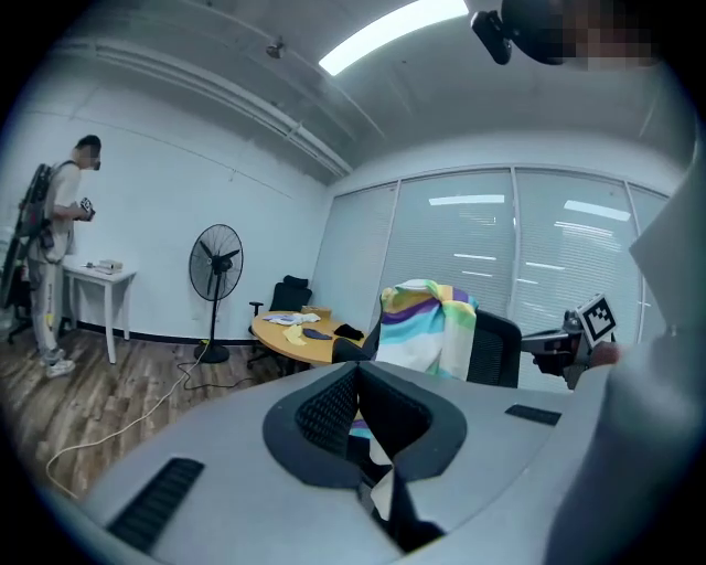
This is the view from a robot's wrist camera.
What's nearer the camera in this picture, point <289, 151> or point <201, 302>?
point <201, 302>

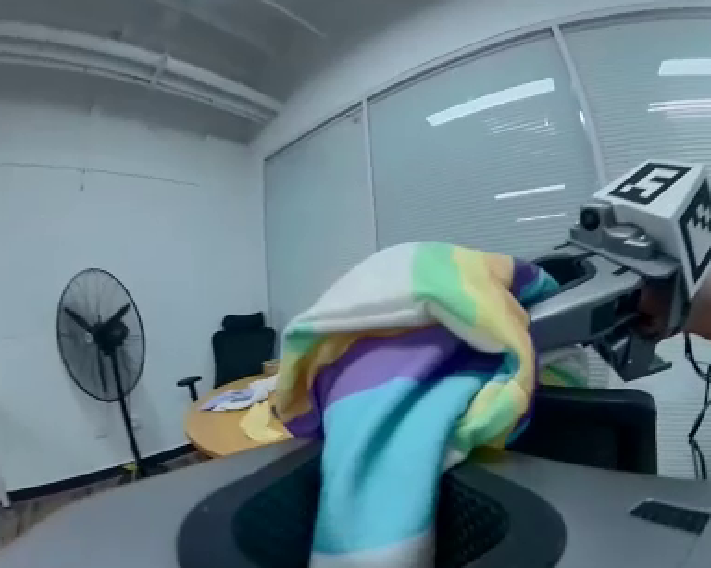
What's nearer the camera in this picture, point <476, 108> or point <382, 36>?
point <476, 108>

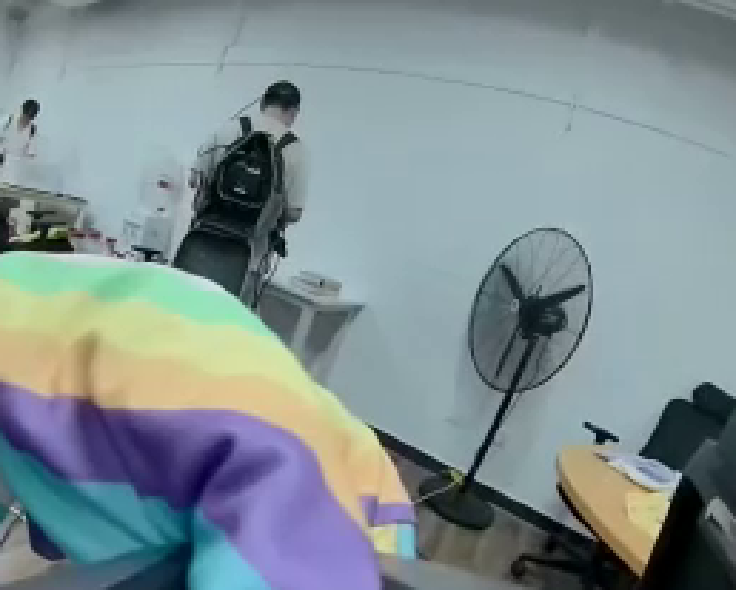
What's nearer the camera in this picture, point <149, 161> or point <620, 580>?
point <620, 580>

